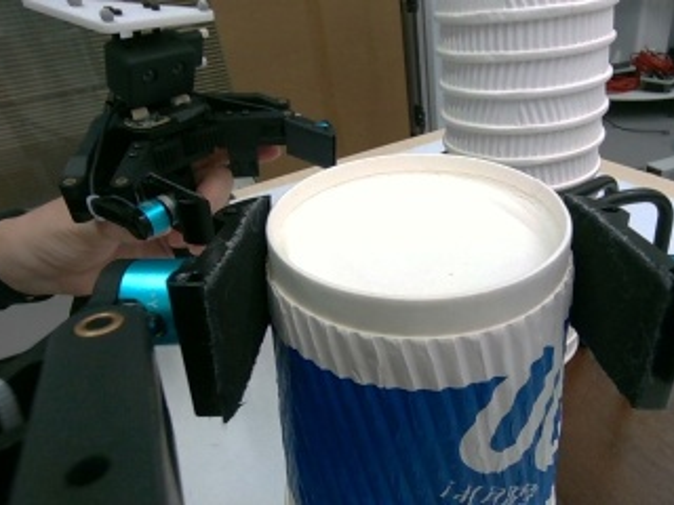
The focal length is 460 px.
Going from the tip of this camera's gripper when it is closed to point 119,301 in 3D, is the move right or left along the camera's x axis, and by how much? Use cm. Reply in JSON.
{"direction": "left", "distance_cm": 5.6}

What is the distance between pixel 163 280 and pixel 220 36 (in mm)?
1878

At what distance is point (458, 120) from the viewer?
209mm

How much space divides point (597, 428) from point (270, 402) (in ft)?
0.623

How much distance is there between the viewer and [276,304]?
0.086 m

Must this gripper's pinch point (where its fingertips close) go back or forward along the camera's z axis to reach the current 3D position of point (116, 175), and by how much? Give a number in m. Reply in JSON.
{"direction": "forward", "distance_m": 0.113}

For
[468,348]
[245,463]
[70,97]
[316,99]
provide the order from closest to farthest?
[468,348] → [245,463] → [316,99] → [70,97]

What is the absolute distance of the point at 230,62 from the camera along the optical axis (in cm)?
178.3

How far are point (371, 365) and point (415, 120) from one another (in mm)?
2180

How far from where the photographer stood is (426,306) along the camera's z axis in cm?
6.9

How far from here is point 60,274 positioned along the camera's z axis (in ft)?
1.016

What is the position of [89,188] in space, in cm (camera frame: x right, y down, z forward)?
(-11.4, -3.0, 22.3)

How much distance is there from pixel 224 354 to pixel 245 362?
0.033ft

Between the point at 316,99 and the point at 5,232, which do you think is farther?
the point at 316,99

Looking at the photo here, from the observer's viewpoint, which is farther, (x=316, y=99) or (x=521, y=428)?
(x=316, y=99)

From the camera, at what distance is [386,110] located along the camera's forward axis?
200.3 centimetres

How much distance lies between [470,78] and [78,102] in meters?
2.360

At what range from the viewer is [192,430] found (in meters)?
0.290

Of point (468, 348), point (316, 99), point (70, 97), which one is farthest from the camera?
point (70, 97)

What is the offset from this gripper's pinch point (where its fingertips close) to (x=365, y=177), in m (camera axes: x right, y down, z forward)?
(-0.012, -0.025, 0.000)

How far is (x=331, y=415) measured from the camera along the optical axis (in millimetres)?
83

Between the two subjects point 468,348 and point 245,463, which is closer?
point 468,348

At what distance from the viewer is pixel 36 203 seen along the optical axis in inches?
90.65

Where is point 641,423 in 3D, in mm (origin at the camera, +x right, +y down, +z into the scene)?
(155, 88, 219)

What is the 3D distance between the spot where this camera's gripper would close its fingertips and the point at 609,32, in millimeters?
153

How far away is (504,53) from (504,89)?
0.014 m

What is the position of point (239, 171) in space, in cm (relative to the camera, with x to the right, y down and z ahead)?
(-6.3, -5.3, 30.6)
